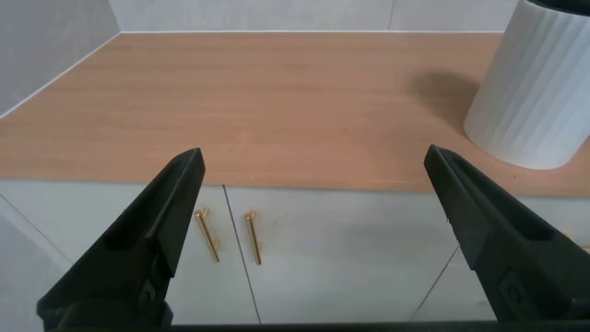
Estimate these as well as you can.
I'm trying to figure out if the holder seen at x=530, y=93 or the spot at pixel x=420, y=270 is closer to the camera. Which?
(1) the spot at pixel x=420, y=270 (2) the holder seen at x=530, y=93
-> 2
Of the spot at pixel x=141, y=183 and the spot at pixel x=90, y=55, which is a longer way from the camera?
(1) the spot at pixel x=141, y=183 (2) the spot at pixel x=90, y=55
-> 2
Need to know the nearer one: the spot at pixel x=70, y=83 or the spot at pixel x=211, y=213.
(1) the spot at pixel x=70, y=83 (2) the spot at pixel x=211, y=213
-> 2
Tell me if the spot at pixel x=415, y=207 is beyond 20 centimeters from the camera.
(1) No (2) Yes
-> 2
33 centimeters: is the spot at pixel x=328, y=176 farther than that from the camera?
(1) Yes (2) No
-> 1
